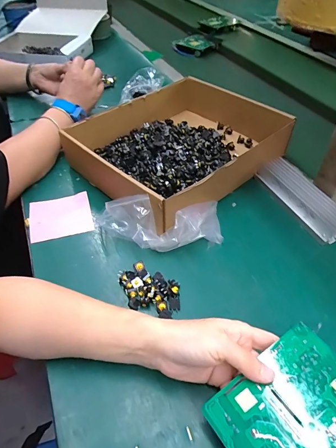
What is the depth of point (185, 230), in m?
0.373
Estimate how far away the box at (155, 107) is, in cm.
53.2
